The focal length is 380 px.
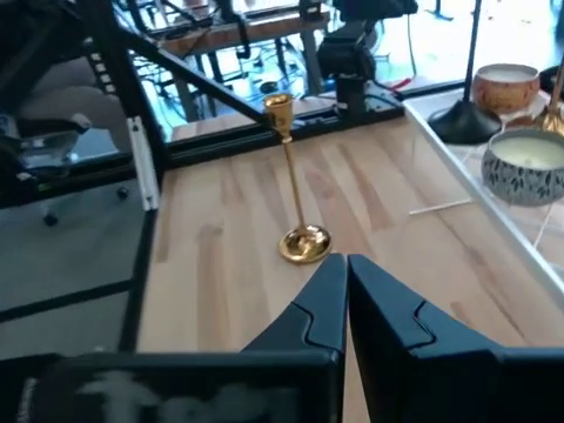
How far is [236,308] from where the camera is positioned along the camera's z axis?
0.429m

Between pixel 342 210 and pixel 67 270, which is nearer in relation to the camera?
pixel 342 210

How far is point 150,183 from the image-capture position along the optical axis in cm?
62.4

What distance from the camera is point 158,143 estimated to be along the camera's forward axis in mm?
673

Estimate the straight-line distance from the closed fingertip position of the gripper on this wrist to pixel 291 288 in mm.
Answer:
333

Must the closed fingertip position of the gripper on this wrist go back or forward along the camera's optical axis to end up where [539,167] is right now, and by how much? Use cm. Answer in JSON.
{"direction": "forward", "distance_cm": 13.2}

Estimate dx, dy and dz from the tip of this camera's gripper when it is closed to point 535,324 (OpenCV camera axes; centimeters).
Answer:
(21.6, 8.8, 23.1)

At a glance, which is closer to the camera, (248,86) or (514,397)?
(514,397)

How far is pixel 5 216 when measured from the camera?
2.406m

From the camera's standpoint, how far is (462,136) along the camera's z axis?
1.103 ft

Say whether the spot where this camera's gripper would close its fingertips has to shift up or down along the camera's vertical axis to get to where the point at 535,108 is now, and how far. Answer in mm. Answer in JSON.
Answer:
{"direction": "up", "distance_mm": 118}

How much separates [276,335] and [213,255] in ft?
1.475

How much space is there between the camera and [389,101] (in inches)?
28.03

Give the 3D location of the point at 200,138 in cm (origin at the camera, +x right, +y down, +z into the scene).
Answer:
(-15.1, -13.8, 74.0)

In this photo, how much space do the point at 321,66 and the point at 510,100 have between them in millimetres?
400

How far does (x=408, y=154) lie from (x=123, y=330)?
1.527 ft

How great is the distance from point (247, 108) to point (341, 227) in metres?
0.289

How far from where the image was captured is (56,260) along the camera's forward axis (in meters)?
1.964

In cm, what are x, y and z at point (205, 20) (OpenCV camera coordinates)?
(-30.8, -77.2, 158.3)

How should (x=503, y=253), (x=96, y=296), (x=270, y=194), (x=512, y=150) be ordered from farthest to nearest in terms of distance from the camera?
(x=96, y=296)
(x=270, y=194)
(x=503, y=253)
(x=512, y=150)

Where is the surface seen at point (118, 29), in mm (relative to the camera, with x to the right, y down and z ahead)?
(-229, -255, 560)

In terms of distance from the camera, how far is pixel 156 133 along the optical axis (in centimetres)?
66.2

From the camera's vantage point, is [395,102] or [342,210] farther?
[395,102]

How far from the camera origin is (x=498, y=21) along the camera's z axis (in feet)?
11.994

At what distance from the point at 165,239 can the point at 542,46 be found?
370.1cm

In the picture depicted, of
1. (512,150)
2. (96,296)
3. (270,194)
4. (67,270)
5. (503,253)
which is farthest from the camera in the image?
(67,270)

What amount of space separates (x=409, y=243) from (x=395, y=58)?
131.61 inches
